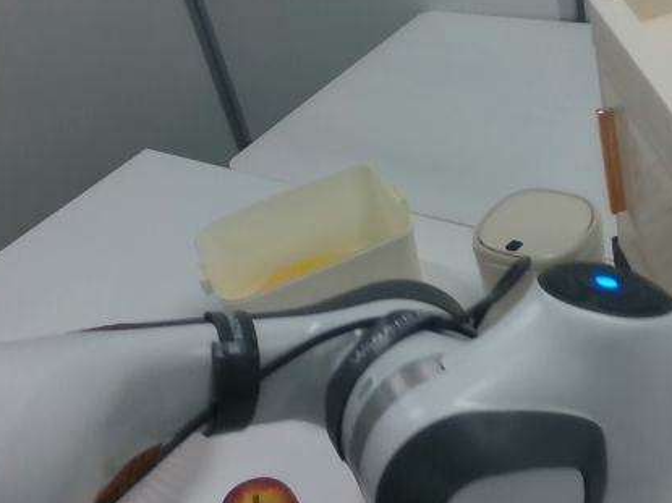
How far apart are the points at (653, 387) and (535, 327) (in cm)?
6.2
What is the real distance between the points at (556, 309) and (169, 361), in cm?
19.7
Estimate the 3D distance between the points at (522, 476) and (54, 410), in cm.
20.5
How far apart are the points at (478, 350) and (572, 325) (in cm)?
4.7
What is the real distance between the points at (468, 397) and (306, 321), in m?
0.127
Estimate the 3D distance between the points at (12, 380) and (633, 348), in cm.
27.5
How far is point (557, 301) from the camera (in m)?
0.472
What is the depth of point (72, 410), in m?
0.417
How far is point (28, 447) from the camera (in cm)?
39.1
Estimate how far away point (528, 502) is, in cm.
44.9
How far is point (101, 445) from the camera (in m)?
0.438
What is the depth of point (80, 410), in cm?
42.3
